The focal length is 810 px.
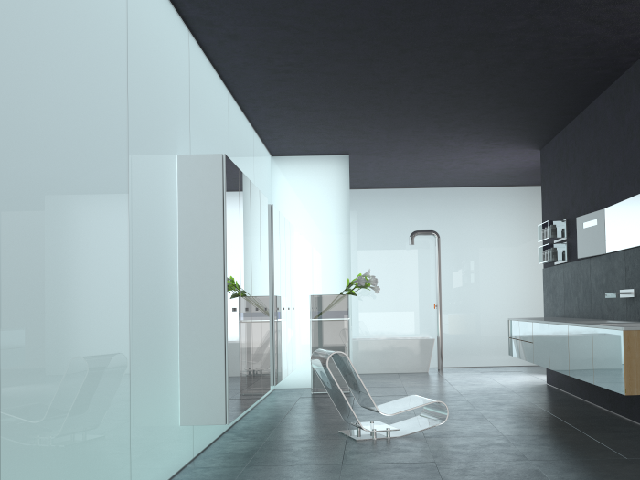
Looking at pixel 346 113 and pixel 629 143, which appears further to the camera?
pixel 346 113

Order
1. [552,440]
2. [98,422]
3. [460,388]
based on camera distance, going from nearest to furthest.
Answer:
[98,422] → [552,440] → [460,388]

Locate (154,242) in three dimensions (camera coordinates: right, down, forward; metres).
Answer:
(-1.20, 0.02, 6.00)

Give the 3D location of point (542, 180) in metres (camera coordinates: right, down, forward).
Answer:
(3.59, -0.96, 12.91)

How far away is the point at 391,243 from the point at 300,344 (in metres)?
4.58

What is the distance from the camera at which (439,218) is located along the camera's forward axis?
16.9 metres

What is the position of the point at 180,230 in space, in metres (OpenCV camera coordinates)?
(-1.14, -0.07, 6.74)

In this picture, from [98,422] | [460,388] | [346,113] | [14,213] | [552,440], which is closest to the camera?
[14,213]

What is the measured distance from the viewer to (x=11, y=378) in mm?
3597

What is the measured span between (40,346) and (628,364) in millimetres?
4630

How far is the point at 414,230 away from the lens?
16914 millimetres

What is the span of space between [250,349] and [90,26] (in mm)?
3860

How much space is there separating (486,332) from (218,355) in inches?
431

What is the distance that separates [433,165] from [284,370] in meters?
5.26

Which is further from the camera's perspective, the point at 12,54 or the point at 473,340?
the point at 473,340

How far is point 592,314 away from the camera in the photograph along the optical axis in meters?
9.95

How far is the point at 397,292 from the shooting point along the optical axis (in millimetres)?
16841

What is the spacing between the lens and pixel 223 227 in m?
6.73

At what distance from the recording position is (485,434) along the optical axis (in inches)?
311

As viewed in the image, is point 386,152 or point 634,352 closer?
point 634,352

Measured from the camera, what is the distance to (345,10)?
22.7 feet

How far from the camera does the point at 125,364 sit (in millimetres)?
5228

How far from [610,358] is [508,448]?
1.20 meters
